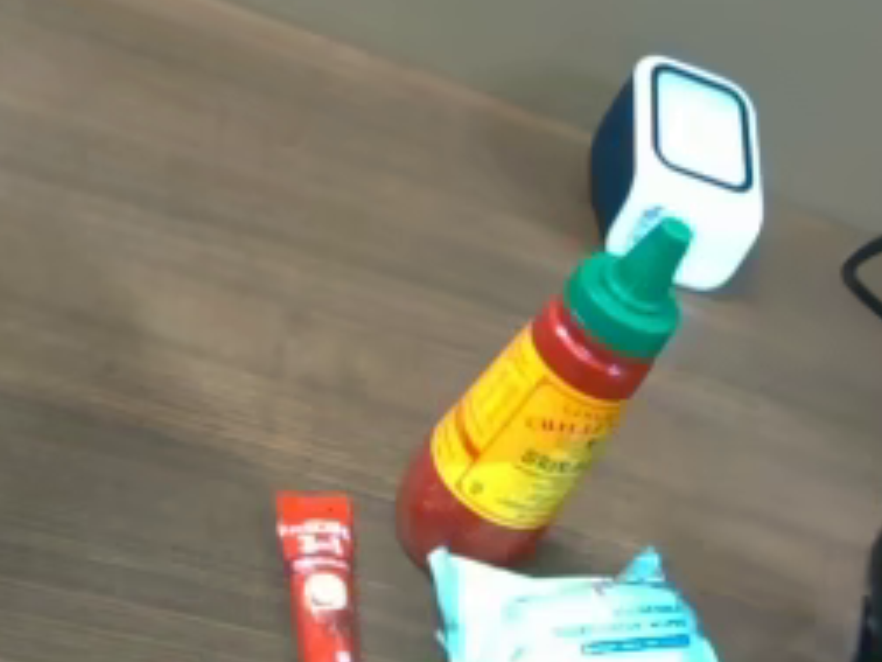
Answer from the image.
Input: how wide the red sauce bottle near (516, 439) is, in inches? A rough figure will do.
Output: 2 in
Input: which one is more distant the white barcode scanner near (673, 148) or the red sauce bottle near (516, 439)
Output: the white barcode scanner
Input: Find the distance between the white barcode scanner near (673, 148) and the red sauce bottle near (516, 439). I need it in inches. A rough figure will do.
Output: 13 in
